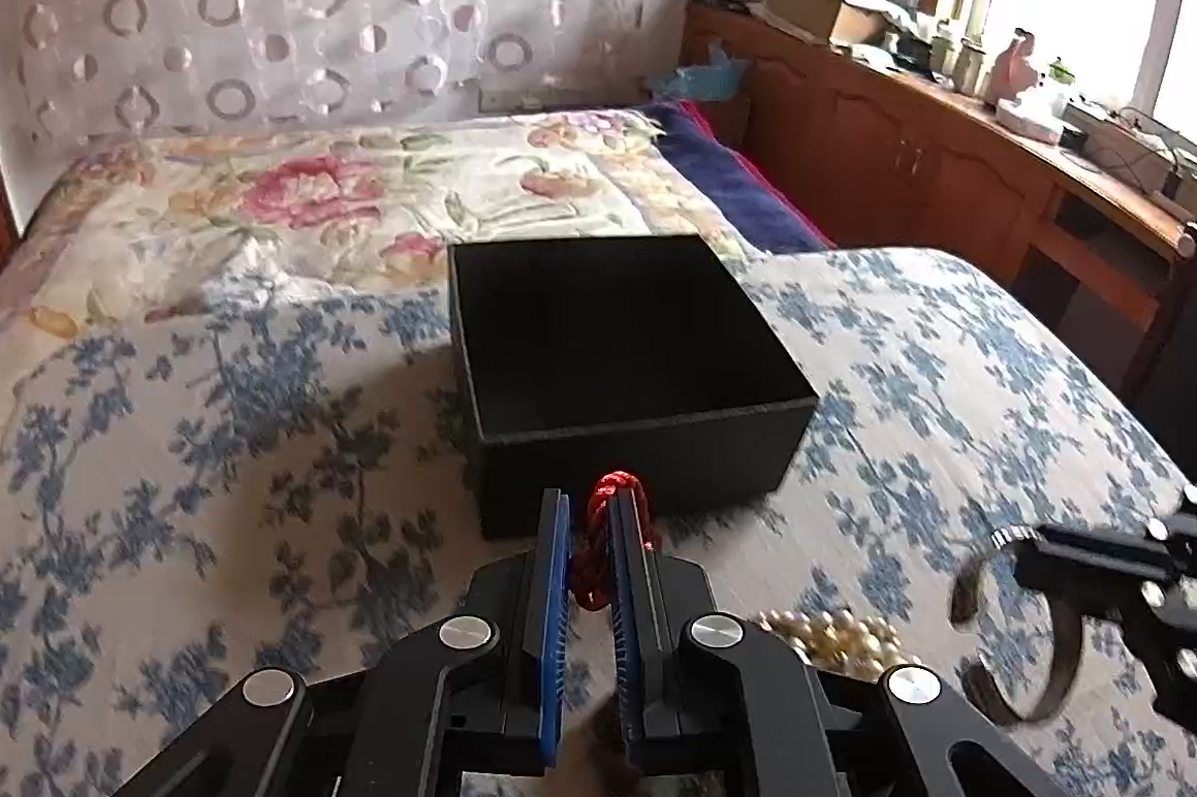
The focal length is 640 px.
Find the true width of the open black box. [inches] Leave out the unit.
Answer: 5.7
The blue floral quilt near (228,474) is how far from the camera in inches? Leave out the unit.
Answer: 9.2
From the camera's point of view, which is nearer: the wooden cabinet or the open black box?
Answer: open black box
